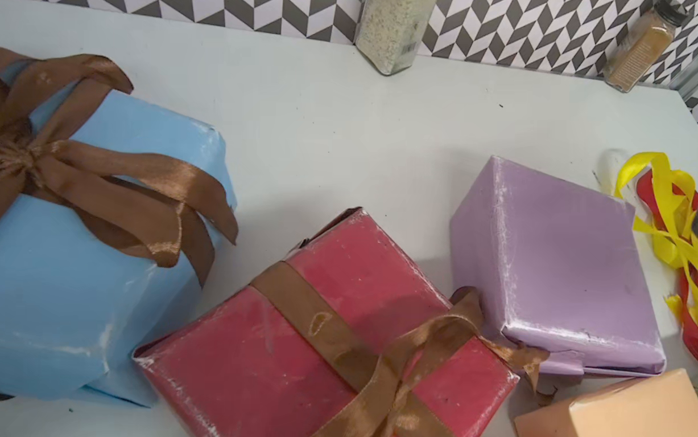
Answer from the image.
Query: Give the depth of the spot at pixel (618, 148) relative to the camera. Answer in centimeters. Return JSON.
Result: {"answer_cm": 50.4}
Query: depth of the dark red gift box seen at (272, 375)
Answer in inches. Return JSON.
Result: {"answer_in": 7.0}
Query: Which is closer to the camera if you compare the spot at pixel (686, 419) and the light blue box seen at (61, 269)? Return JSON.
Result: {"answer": "light blue box seen at (61, 269)"}
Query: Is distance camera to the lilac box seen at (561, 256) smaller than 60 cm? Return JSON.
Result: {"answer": true}
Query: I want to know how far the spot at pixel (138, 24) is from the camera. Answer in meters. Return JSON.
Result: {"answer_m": 0.372}
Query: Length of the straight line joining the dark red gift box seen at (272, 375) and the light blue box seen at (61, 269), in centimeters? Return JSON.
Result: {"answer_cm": 9.8}
